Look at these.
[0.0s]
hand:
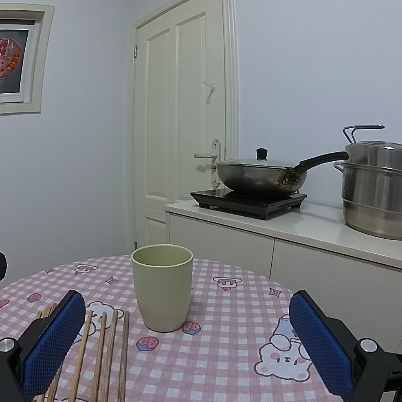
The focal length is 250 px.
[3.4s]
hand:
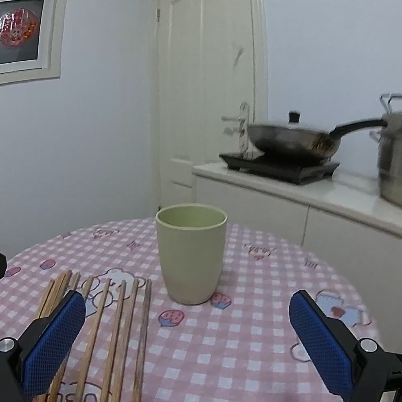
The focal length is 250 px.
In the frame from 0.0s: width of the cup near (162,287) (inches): 3
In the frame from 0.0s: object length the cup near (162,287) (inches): 5
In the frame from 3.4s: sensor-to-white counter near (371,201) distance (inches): 19
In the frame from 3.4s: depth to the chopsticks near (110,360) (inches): 8
